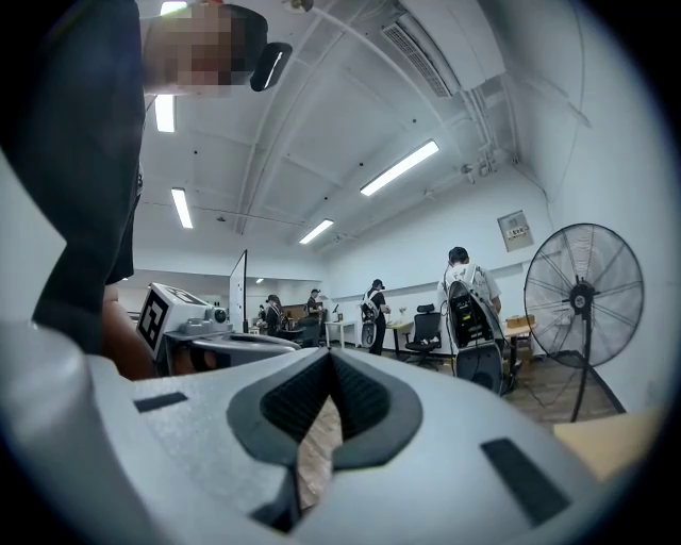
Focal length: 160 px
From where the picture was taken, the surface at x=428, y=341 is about 92in away.
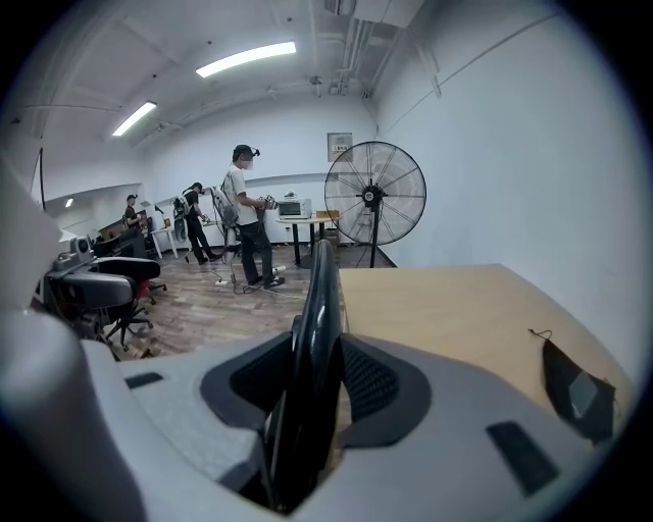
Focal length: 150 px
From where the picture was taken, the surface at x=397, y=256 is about 84in away.
